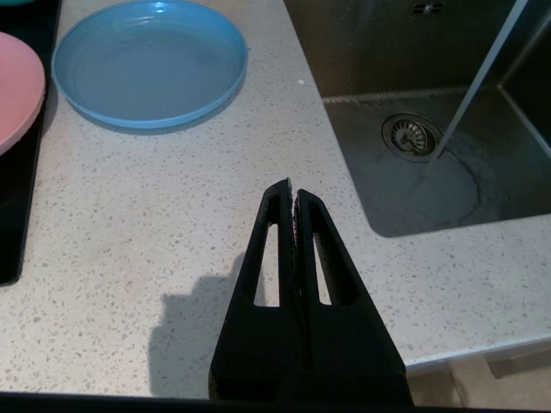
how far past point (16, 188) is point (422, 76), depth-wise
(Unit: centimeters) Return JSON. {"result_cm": 41}
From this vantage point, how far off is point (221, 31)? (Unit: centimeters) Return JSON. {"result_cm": 42}
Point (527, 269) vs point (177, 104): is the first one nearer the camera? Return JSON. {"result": true}
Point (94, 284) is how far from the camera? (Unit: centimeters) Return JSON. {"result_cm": 27}
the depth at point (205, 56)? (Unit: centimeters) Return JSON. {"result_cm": 41}
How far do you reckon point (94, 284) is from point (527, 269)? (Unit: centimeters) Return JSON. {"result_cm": 34}
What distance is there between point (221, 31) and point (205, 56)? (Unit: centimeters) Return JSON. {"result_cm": 4}
